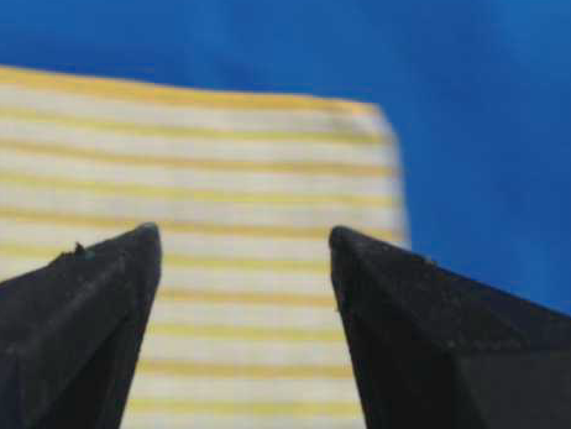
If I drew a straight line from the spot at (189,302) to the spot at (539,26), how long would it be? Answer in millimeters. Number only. 209
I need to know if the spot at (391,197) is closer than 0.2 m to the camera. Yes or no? No
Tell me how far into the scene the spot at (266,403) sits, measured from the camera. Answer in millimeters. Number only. 269
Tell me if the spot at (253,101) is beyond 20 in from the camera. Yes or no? No
